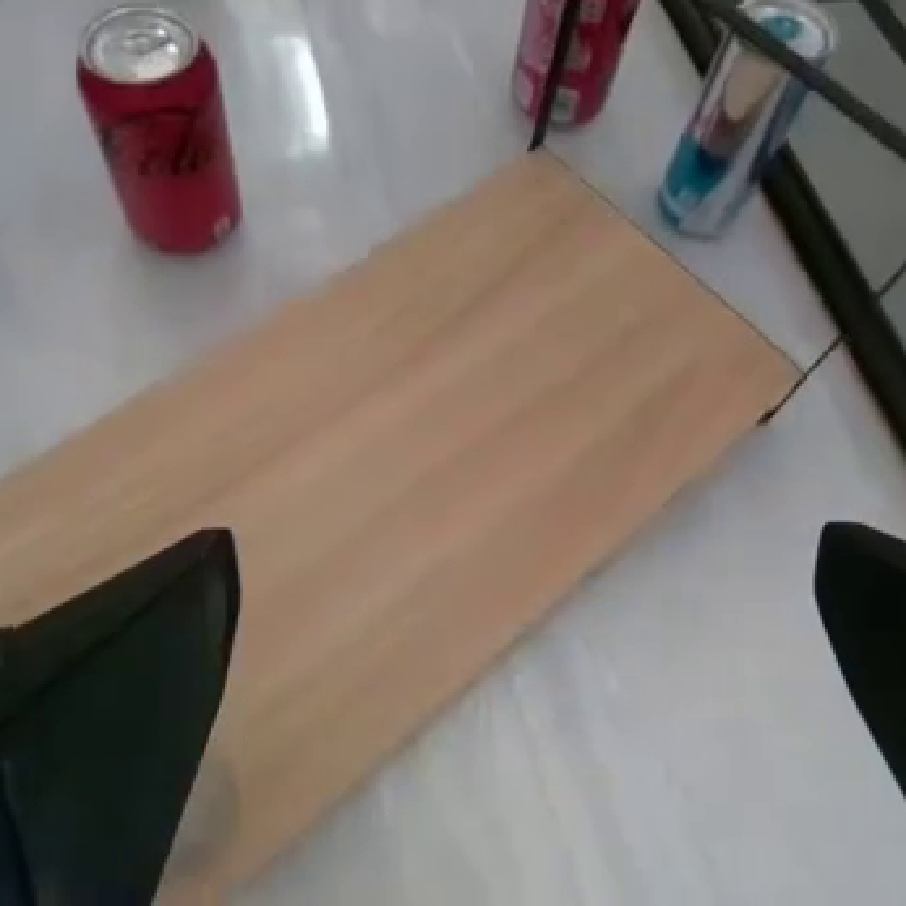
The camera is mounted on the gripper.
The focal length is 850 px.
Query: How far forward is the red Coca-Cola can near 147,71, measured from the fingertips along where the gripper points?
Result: around 32.2cm
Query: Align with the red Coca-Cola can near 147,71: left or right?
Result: left
